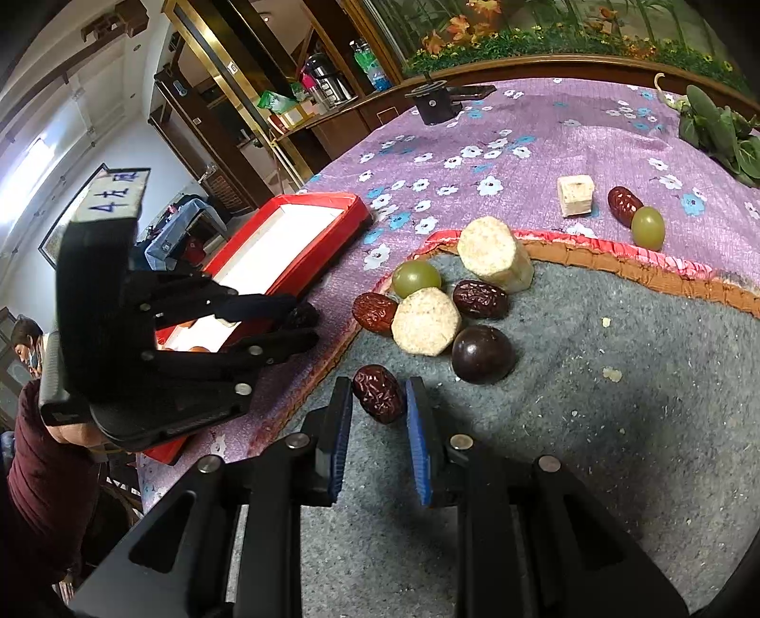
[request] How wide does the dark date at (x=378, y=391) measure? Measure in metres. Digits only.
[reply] 0.017
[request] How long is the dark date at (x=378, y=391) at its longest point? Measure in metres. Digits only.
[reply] 0.025
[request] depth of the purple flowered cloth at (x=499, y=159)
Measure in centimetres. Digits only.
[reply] 22.5
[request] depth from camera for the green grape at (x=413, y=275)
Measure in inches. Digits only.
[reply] 5.7
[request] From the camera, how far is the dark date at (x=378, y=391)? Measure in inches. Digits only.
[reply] 4.4
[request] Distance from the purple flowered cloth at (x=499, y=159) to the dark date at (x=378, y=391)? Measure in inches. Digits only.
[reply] 9.2
